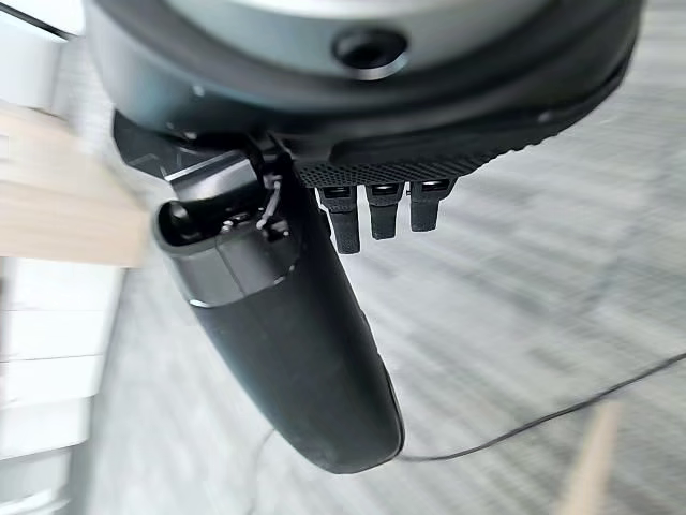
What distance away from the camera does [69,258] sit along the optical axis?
1.699 m

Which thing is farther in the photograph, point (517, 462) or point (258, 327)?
point (517, 462)

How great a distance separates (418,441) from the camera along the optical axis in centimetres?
69.7

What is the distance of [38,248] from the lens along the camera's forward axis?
1.602 meters

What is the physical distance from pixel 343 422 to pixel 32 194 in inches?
82.07

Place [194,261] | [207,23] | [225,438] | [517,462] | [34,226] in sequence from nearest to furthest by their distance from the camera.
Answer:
[207,23] → [194,261] → [517,462] → [225,438] → [34,226]

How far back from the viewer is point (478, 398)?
0.628 metres

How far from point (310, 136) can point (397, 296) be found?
2.349ft

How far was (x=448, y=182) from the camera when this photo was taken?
0.103 meters

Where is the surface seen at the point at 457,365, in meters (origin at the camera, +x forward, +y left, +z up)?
(0.658, -0.235, -0.196)

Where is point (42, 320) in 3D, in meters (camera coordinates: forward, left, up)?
(1.900, 1.745, -0.303)

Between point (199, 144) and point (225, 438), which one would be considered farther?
point (225, 438)

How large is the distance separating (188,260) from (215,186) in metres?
0.016

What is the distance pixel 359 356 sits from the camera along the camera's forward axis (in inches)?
3.36

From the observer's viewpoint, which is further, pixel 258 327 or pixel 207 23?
pixel 258 327

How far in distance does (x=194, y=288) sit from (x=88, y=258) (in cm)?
215.2

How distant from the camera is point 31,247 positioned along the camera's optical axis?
62.33 inches

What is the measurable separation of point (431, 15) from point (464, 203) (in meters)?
0.684

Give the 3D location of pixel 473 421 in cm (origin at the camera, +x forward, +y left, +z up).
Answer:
(63.2, -25.7, -29.7)

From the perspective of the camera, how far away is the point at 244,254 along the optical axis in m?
0.064

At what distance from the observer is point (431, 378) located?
0.691 meters

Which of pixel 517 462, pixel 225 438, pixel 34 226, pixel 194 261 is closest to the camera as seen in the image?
pixel 194 261

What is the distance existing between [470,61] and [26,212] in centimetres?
212.7
